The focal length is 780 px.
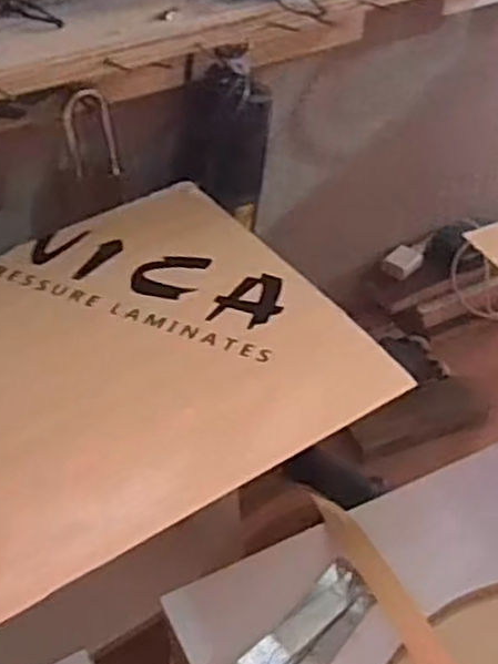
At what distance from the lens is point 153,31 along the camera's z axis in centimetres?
54.8

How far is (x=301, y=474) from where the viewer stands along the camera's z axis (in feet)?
2.698

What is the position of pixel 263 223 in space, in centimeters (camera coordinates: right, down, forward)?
(1.8, -11.9, 91.7)

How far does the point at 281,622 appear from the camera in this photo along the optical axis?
1.807 ft

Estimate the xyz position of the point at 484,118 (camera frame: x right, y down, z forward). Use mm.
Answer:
(334, -294, 1135)

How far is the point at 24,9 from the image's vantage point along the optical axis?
1.810 feet

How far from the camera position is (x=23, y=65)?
20.07 inches

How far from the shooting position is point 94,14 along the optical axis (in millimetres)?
557

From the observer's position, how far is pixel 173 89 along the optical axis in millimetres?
735

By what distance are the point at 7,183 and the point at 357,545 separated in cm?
45.3

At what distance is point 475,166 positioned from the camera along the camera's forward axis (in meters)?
1.164

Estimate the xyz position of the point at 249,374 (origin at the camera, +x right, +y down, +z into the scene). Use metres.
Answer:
(0.001, 0.033, 0.548)

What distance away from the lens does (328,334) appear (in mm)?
560
